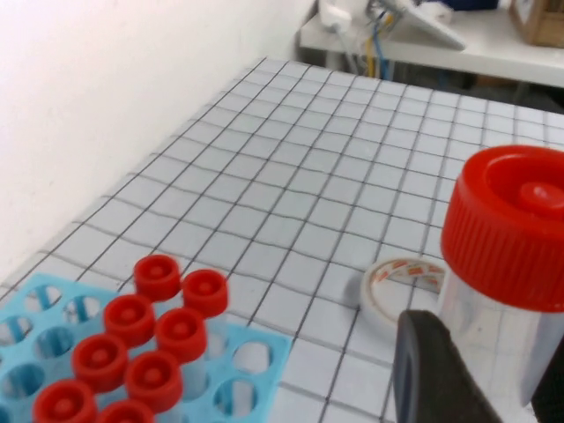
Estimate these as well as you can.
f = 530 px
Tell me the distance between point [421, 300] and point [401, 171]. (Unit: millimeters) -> approx 217 mm
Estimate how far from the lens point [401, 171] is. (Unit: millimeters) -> Around 649 mm.
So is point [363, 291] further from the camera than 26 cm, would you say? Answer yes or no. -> Yes.
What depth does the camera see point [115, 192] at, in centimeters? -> It's 59.0 cm away.
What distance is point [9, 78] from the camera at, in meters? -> 0.439 m or so.
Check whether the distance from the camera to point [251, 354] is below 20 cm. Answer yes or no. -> No.
